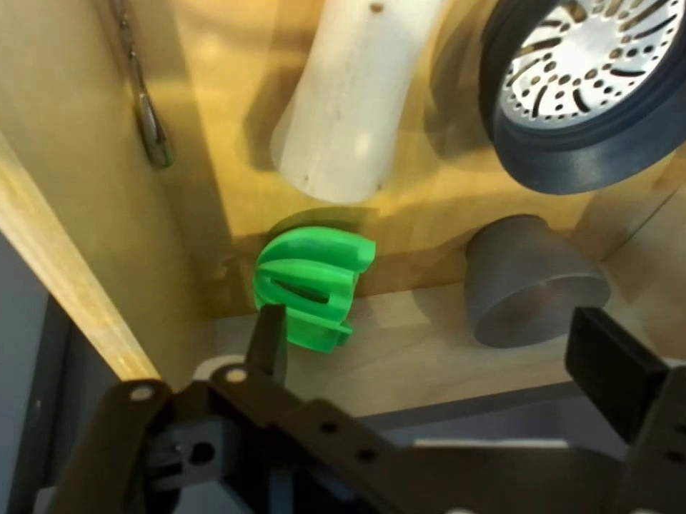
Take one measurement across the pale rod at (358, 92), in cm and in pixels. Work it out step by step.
True size ≈ 3.3 cm
Edges: (302, 73), (403, 107)
Size in pixels = √((403 - 302)² + (107 - 73)²) = 107 px
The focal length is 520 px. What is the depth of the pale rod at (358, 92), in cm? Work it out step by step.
Depth = focal length · true size / size in pixels = 520 · 3.3 / 107 = 16.0 cm
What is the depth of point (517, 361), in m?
0.29
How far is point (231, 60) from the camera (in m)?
0.18
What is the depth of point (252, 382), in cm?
11.2
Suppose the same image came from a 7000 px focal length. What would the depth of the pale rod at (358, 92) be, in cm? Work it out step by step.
Depth = focal length · true size / size in pixels = 7000 · 3.3 / 107 = 215.9 cm
